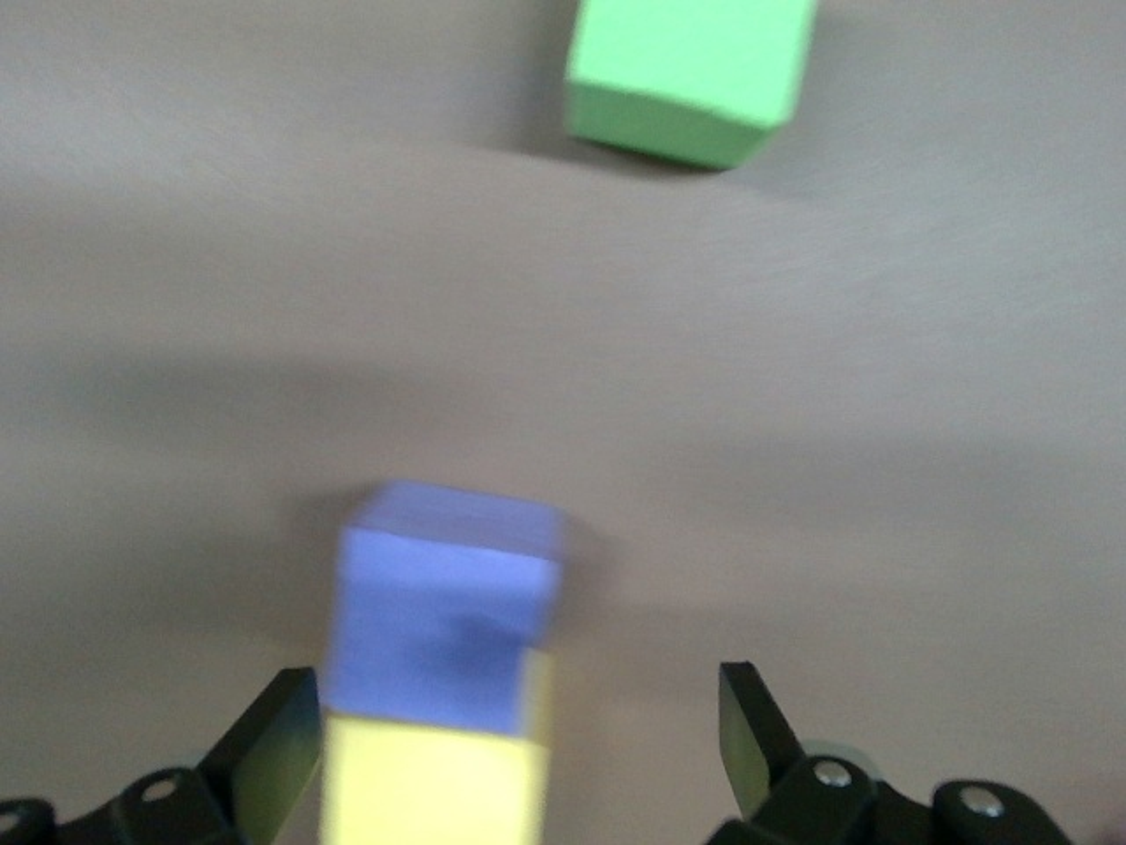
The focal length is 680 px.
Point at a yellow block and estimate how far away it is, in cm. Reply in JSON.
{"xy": [405, 784], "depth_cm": 19.6}
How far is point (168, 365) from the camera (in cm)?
24.6
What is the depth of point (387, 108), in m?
0.231
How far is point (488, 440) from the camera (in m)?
0.253
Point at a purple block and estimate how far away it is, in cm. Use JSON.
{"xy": [447, 588], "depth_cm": 18.7}
